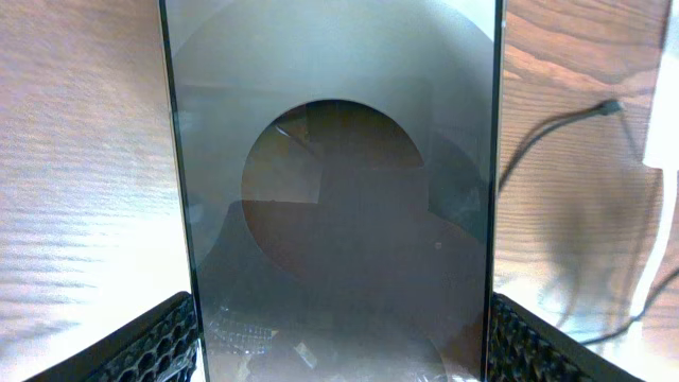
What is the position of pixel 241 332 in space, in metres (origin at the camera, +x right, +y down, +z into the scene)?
(-0.026, 0.036, 0.088)

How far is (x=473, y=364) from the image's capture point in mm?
90

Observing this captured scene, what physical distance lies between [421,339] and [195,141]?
0.073m

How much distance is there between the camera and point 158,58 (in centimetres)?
19.4

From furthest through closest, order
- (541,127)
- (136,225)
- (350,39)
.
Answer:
1. (541,127)
2. (136,225)
3. (350,39)

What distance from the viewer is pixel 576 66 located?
12.65 inches

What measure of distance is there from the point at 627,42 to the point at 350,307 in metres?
0.424

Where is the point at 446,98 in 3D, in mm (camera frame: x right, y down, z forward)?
(23, -21, 77)

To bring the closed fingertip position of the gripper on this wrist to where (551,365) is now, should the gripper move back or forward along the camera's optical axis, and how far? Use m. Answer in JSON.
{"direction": "back", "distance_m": 0.026}

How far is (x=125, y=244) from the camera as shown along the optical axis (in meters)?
0.201

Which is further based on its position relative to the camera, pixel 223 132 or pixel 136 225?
pixel 136 225

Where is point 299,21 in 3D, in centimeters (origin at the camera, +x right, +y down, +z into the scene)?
(-0.9, -3.6, 7.3)

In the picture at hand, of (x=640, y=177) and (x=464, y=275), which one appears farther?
(x=640, y=177)

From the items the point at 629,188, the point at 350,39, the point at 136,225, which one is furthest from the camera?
the point at 629,188

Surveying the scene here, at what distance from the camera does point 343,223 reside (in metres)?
0.082

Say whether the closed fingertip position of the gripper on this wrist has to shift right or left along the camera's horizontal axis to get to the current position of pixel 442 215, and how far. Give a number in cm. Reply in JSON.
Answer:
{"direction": "right", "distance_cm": 2.5}

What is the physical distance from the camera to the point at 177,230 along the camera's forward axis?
211 millimetres

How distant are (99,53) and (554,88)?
1.154 ft

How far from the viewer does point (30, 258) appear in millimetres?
185

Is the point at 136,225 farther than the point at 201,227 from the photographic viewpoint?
Yes

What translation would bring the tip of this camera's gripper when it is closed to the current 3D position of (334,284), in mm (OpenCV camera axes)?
(-1, -11, -11)

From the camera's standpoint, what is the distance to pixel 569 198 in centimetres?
34.6

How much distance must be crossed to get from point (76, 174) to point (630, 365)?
2.014 feet

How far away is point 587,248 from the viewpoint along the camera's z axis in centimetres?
36.9

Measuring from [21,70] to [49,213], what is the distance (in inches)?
2.93

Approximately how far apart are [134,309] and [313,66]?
8.06 inches

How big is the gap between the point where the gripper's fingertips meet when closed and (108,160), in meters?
0.170
